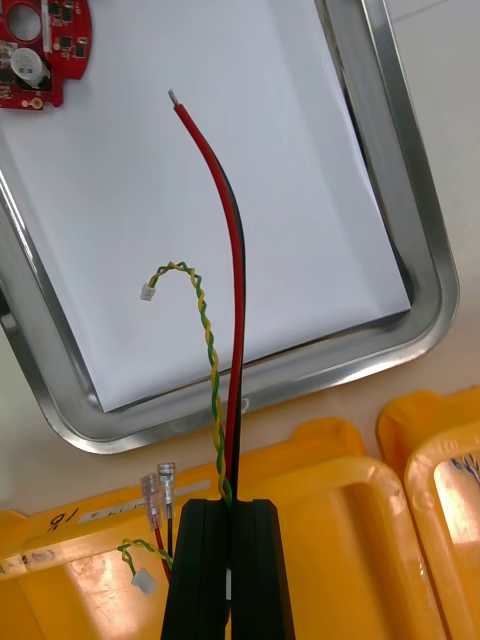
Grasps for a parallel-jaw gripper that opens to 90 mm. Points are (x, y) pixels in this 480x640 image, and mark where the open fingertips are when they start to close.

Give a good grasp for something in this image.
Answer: [[202, 208], [252, 191]]

